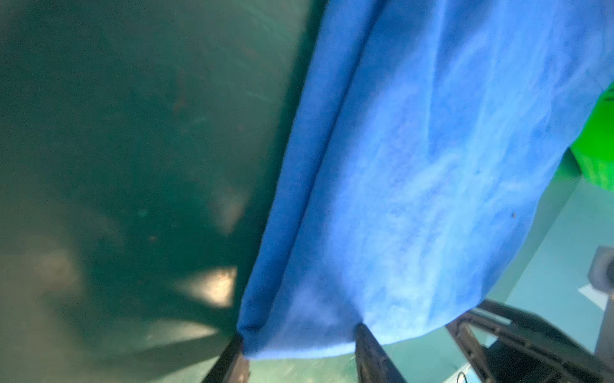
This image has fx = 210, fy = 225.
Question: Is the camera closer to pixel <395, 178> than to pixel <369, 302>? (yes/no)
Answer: yes

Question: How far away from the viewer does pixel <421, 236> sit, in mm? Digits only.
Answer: 97

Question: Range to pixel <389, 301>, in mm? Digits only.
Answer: 109

